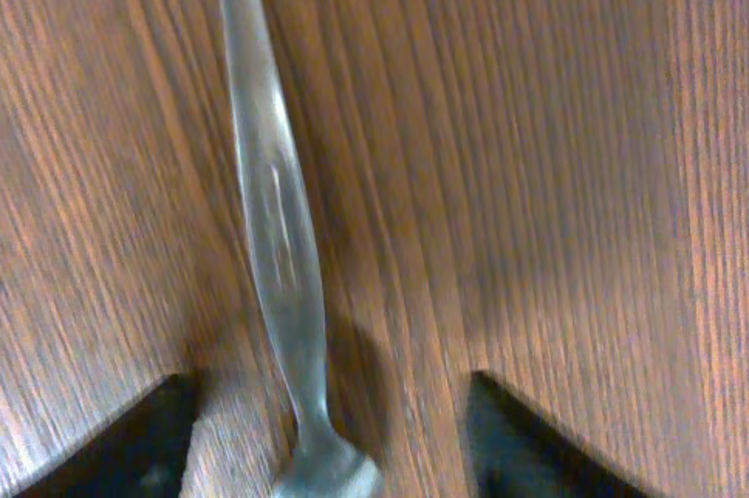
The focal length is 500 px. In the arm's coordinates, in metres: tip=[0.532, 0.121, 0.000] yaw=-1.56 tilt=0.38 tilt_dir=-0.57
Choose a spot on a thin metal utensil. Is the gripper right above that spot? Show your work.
Thin metal utensil: pixel (331, 472)
Spot straight below the gripper: (317, 379)
Offset right in the image ≈ 0.003 m
Offset up in the image ≈ -0.021 m
Image right, in the arm's axes = (cos(yaw), sin(yaw)) = (cos(-1.56), sin(-1.56)) = (0.011, -1.000)
Image up, in the arm's axes = (-sin(yaw), cos(yaw)) = (1.000, 0.011)
Move = offset right * image right + offset up * image up = 0.003 * (0.011, -1.000) + (-0.021) * (1.000, 0.011) = (-0.021, -0.003) m
Goal = tip + move = (0.532, 0.121) + (-0.021, -0.003) = (0.511, 0.118) m
Distance to move = sqrt((-0.021)^2 + (-0.003)^2) = 0.021 m
Lined up (within 0.02 m)? 0.021 >= 0.02, so no
